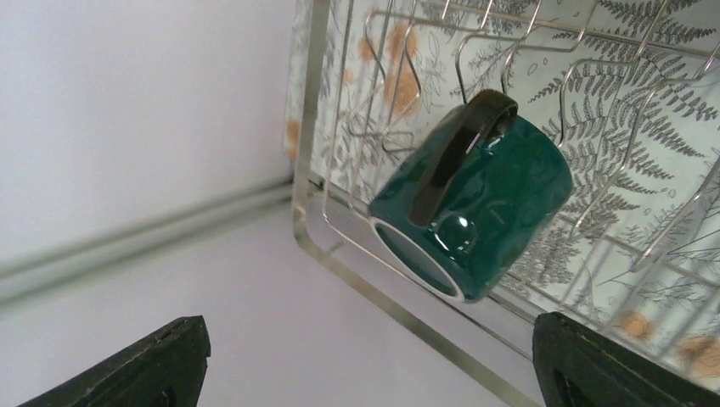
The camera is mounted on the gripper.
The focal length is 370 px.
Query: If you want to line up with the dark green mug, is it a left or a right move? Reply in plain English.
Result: Horizontally, the dark green mug is offset from the gripper to the right.
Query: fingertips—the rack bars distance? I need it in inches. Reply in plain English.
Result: The rack bars lies roughly 10 in from the fingertips.
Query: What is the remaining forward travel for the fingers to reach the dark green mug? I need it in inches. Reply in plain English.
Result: Moving straight along its axis, the tool tip reaches the level of the dark green mug after 3 in.
